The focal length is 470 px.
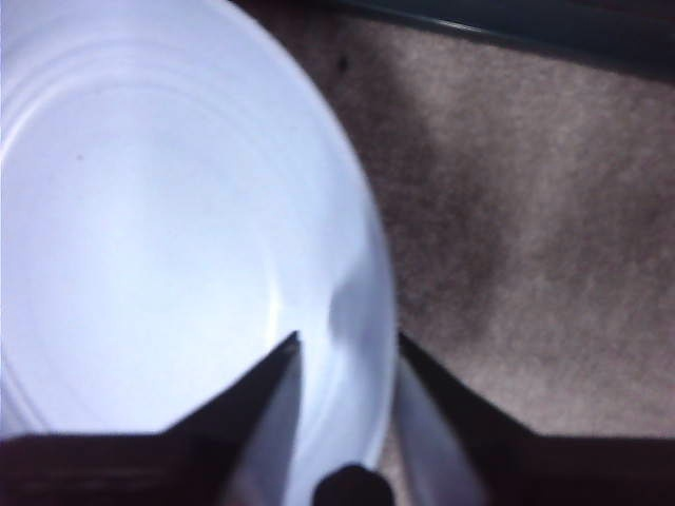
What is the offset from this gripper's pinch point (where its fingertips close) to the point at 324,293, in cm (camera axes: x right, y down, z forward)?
(-0.6, -1.4, 0.2)

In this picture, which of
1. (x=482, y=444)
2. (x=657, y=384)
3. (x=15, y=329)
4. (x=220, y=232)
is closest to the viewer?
(x=482, y=444)

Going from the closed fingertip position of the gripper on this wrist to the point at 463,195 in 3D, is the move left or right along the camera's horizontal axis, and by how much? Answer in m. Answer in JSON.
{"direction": "right", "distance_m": 0.032}

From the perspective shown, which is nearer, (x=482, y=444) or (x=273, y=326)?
(x=482, y=444)

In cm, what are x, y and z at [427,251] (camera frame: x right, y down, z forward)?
(2.3, 0.0, 13.5)

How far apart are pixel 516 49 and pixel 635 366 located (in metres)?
0.086

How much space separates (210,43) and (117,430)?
0.128 m

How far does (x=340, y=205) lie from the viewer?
0.128 m

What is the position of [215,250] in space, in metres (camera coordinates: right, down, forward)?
(-0.040, 0.000, 0.145)

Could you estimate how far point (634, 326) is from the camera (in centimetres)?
12.0

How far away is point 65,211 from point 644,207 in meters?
0.168

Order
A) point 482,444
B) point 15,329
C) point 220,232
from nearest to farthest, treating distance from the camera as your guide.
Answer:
point 482,444 → point 220,232 → point 15,329

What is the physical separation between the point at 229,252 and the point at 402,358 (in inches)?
2.51

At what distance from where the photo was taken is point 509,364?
0.132m

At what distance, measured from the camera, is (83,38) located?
0.141 meters

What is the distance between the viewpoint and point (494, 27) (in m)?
0.116

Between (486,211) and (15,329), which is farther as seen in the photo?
(15,329)

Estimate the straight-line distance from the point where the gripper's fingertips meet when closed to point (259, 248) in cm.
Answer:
3.8

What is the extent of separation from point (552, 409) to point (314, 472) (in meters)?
0.068

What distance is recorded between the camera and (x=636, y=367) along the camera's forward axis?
4.79 inches

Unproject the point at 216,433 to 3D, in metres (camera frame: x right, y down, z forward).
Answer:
(-0.021, 0.030, 0.079)

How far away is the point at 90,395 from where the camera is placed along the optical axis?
163 mm

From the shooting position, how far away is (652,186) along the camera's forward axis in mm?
115

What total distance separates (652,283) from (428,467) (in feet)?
0.240

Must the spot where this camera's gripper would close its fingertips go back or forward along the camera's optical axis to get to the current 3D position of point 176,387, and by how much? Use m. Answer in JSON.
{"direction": "forward", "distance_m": 0.022}

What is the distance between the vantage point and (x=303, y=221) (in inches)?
5.32

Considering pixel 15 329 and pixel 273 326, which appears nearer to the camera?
pixel 273 326
